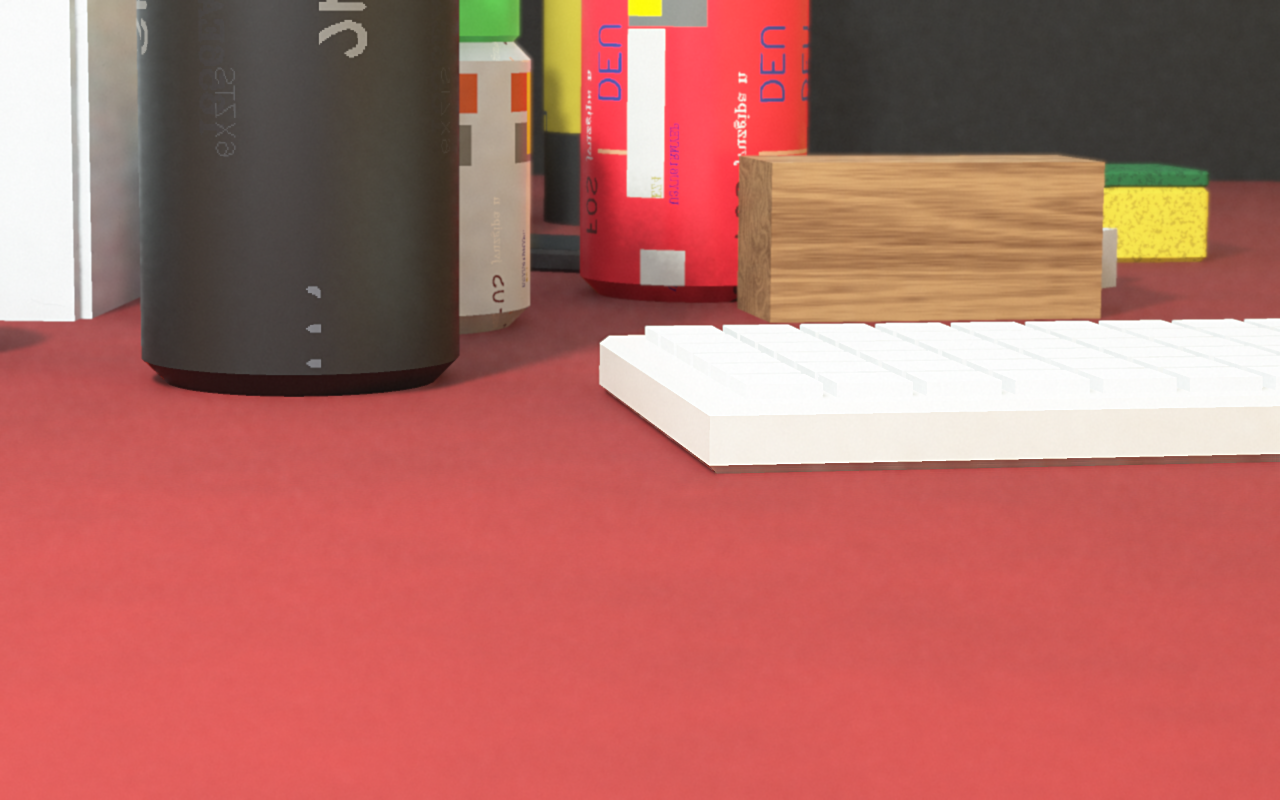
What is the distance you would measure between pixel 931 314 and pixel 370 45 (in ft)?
0.837

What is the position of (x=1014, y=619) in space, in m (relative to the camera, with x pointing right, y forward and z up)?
(0.057, 0.449, -0.034)

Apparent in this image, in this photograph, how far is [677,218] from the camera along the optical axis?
0.925 meters

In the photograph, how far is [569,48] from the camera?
1.257 metres

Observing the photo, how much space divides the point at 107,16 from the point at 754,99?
0.202 metres

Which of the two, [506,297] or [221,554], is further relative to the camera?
[506,297]

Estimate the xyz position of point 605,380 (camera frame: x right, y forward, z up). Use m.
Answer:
(-0.008, 0.704, 0.005)

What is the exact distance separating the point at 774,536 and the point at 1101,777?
0.167 metres

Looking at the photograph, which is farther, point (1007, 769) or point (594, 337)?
point (594, 337)

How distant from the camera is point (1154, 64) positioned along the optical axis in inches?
64.59

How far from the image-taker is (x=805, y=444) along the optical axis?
58.9cm

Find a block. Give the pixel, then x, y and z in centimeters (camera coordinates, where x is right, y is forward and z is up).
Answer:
[920, 237], at (8.4, 88.2, 4.9)

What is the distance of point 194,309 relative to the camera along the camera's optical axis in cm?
69.7

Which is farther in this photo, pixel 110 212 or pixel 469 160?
pixel 110 212

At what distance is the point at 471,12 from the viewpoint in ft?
2.706

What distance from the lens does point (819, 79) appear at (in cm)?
164.3

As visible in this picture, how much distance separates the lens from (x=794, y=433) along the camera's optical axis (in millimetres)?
588

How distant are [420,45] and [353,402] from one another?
0.285 ft
